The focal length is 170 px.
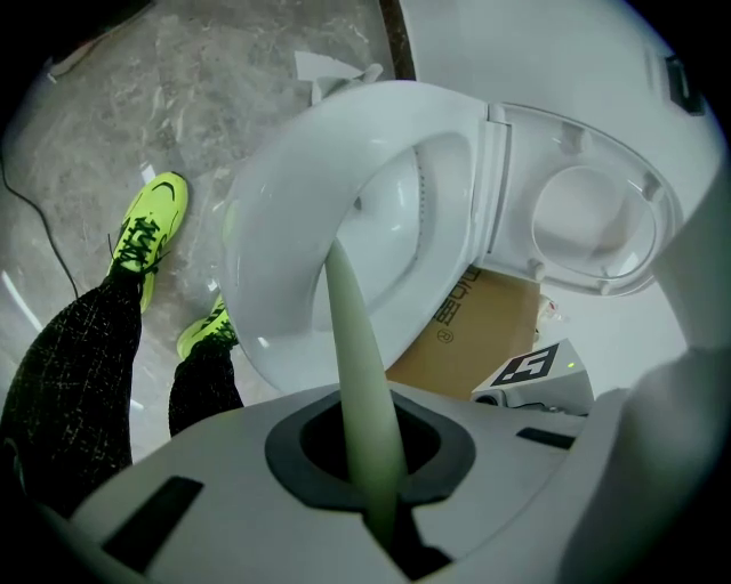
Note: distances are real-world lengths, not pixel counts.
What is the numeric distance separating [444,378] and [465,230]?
1.040 ft

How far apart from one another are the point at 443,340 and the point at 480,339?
3.35 inches

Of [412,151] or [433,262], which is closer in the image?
[412,151]

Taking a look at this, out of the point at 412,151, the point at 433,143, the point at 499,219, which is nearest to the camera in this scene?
the point at 433,143

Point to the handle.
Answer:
(360,378)

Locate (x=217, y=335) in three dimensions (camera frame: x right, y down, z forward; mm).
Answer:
(-357, 103, 335)

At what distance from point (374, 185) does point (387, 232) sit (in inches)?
4.79

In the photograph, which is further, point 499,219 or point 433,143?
point 499,219

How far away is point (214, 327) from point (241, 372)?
0.350 meters

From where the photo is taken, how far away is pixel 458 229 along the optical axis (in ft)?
1.153

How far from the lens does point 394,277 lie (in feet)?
1.357

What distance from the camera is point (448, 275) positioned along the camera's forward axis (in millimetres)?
365

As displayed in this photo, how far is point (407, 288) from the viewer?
0.367m

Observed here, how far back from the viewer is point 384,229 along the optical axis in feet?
1.407

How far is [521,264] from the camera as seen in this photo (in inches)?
14.62

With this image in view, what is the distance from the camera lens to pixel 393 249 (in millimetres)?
433

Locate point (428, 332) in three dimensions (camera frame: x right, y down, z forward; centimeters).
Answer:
(14.2, 8.9, 37.2)

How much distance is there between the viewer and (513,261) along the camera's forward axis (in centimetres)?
38.4
